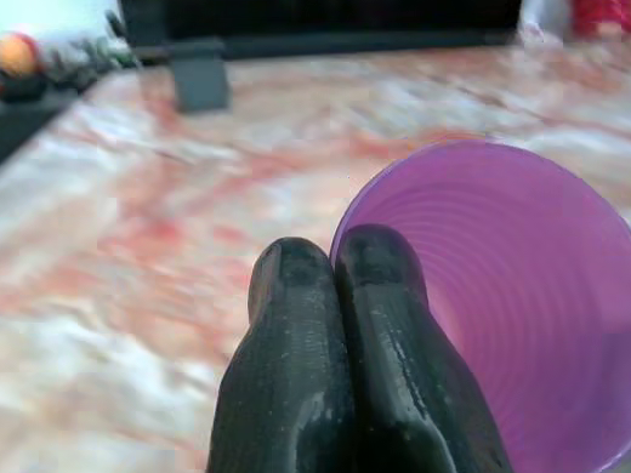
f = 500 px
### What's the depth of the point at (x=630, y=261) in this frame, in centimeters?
10.7

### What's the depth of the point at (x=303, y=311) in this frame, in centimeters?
7.1

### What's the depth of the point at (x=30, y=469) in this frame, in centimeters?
21.0

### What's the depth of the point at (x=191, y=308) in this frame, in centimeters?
29.6

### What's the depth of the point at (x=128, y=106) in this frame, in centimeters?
64.8

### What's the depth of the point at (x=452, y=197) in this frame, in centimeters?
13.3

